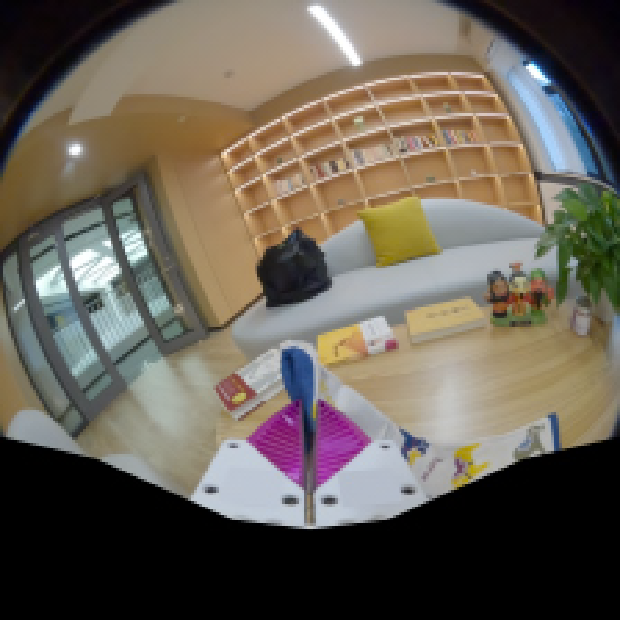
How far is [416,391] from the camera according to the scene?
1.341 ft

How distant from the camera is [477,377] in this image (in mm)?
365

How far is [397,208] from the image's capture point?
128.9cm

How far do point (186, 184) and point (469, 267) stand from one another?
282.5 centimetres

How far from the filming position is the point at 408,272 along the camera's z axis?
3.693 feet

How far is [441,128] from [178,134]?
2.94 metres

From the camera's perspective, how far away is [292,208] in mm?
3037

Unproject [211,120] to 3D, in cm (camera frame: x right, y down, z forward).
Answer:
(-106.2, -203.2, 181.8)

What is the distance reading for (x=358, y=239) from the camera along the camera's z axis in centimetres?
145.1

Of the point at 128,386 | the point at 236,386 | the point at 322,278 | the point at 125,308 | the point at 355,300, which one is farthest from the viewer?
the point at 125,308

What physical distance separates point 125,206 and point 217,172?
50.80 inches

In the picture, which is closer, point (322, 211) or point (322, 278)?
point (322, 278)

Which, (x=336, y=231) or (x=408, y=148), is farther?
(x=336, y=231)

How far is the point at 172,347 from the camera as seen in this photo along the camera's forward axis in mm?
2569

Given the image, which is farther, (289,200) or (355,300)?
(289,200)

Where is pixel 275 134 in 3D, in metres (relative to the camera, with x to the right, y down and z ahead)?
(-0.453, -2.263, 2.503)

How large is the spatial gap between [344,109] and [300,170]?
1.02m

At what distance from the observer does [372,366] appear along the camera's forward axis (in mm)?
527

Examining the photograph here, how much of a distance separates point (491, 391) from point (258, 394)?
48.6 cm

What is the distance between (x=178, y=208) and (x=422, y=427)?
2.76 m

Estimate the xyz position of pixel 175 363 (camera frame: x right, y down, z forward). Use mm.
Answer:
(-1425, 579, 2235)

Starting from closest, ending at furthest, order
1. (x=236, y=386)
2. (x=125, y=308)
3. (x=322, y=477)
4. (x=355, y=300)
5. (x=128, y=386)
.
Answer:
(x=322, y=477) → (x=236, y=386) → (x=355, y=300) → (x=128, y=386) → (x=125, y=308)

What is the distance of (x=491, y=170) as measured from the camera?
1.83 metres
